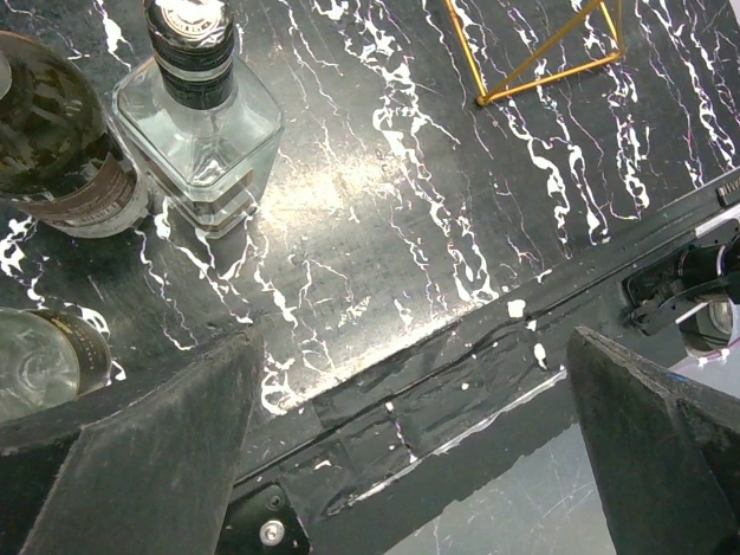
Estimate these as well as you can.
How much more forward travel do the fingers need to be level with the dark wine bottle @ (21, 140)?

4.0 in

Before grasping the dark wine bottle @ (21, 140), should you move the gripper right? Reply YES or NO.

NO

